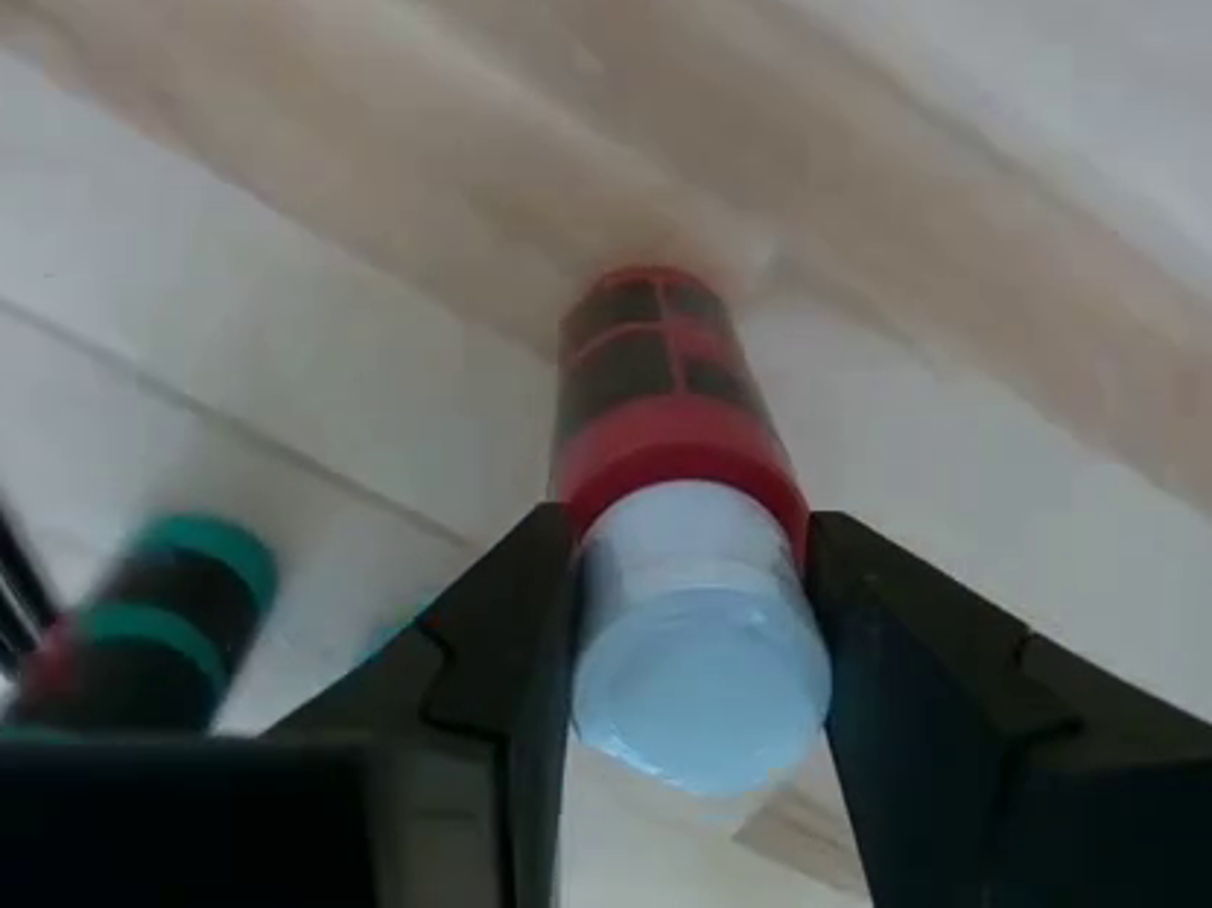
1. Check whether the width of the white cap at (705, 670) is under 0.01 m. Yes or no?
No
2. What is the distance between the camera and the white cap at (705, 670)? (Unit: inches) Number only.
3.5
